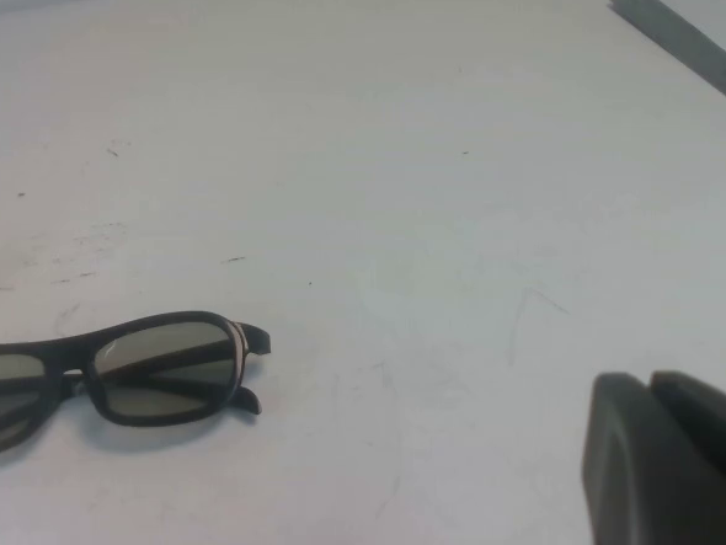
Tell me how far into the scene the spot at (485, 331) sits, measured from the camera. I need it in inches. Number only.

13.1

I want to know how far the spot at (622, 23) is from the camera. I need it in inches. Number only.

21.8

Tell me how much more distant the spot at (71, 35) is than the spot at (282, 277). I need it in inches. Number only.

11.3

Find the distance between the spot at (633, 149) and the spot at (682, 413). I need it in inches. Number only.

14.3

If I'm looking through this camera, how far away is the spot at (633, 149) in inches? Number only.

16.9

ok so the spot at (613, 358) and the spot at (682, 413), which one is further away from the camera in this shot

spot at (613, 358)

